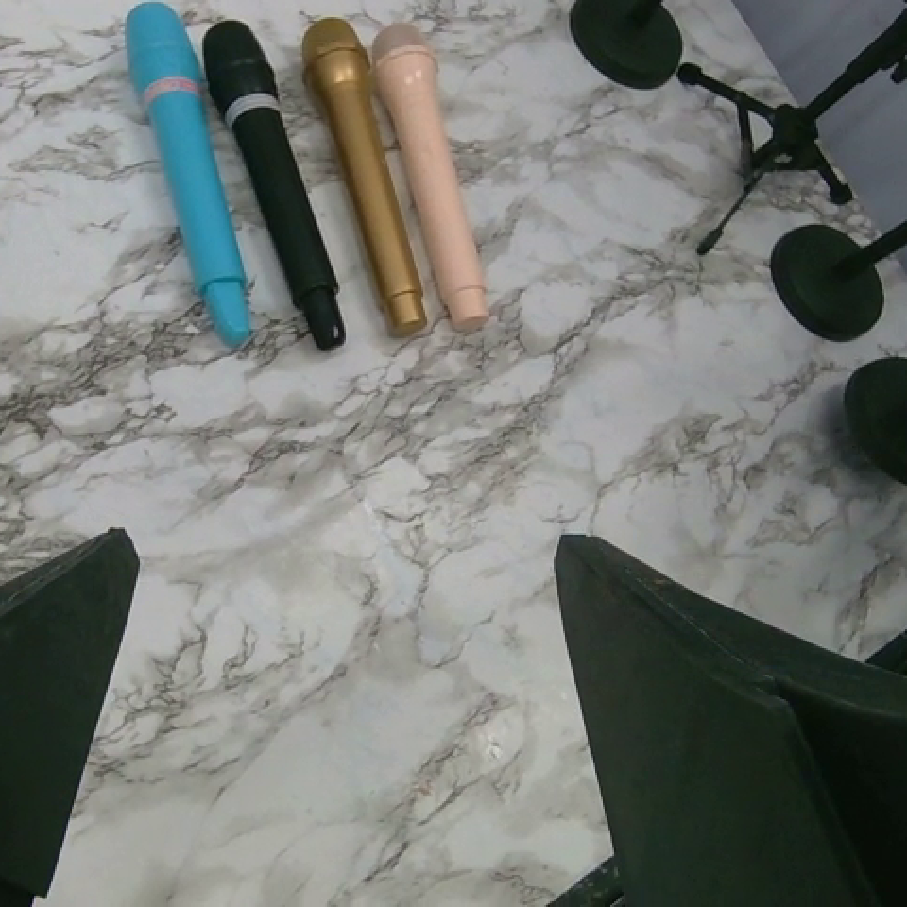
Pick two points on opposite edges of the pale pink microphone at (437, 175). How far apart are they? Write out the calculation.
True span ≈ 3.4 cm
Edge pixels: (408, 182), (456, 172)
Apparent span = √((456 − 408)² + (182 − 172)²) = 49 px
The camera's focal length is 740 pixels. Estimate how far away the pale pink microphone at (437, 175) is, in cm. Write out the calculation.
Depth = focal length × true span / apparent span = 740 × 3.4 / 49 = 51.3 cm
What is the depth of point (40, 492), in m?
0.41
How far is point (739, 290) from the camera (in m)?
0.61
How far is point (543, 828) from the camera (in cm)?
43.3
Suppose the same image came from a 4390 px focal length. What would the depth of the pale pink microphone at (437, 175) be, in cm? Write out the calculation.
Depth = focal length × true span / apparent span = 4390 × 3.4 / 49 = 304.6 cm
